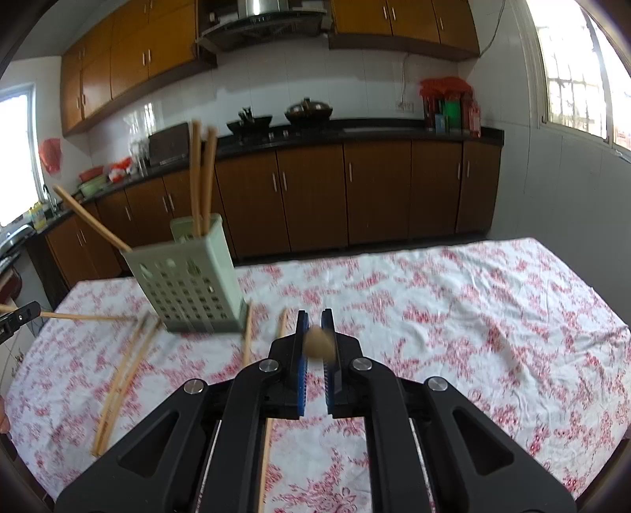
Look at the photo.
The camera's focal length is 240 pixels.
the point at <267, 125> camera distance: 1.37 metres
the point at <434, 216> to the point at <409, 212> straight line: 0.19 metres
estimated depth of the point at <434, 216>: 1.46 metres
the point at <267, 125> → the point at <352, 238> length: 0.91 metres
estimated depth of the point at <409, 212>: 1.44 metres
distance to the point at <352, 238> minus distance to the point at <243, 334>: 1.24 metres
